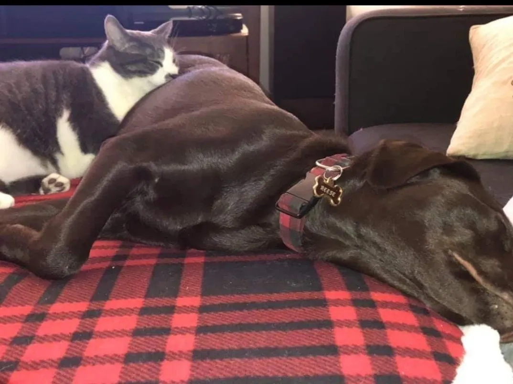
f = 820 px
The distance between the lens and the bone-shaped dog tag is 89.7 cm.
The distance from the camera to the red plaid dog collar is 90.1 cm.
